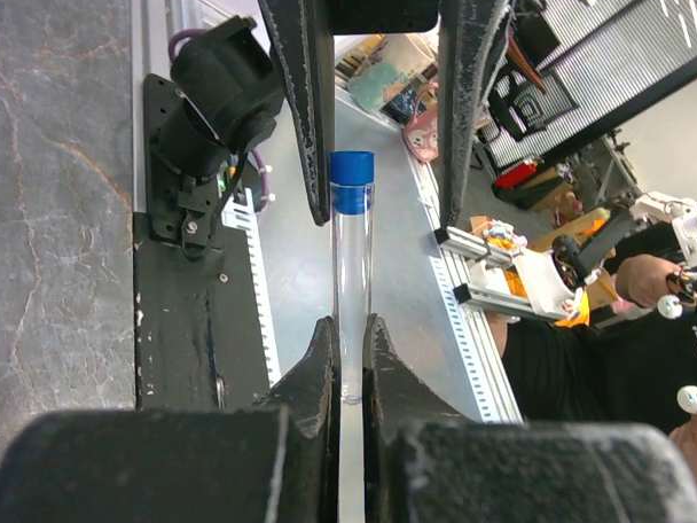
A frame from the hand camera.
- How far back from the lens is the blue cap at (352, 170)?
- 125 millimeters
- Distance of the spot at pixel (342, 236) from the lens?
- 132 millimeters
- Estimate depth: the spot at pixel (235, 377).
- 383 millimeters
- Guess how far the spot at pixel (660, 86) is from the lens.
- 3487 millimeters
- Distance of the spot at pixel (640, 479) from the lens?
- 31 millimeters
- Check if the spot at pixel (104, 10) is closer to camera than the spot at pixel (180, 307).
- Nope
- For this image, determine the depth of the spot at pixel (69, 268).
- 332 millimeters
